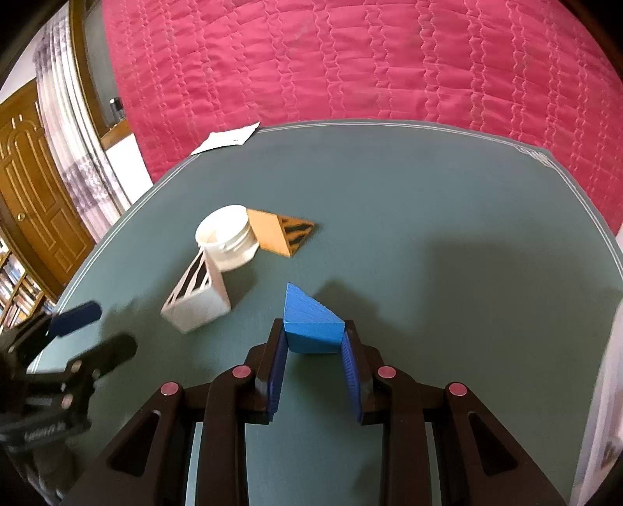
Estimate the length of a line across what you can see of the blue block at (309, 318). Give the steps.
Real size ≈ 2.8 cm
Edges: (283, 316), (344, 322)
Size in the image = √((344 - 283)² + (322 - 316)²) = 61 px
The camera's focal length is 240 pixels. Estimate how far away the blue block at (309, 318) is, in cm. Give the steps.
Depth = focal length · real size / size in the image = 240 · 2.8 / 61 = 11.0 cm
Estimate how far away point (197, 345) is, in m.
0.14
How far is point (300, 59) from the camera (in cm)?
35.8
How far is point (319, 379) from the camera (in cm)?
11.8
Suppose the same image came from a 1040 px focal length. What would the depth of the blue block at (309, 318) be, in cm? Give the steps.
Depth = focal length · real size / size in the image = 1040 · 2.8 / 61 = 47.7 cm
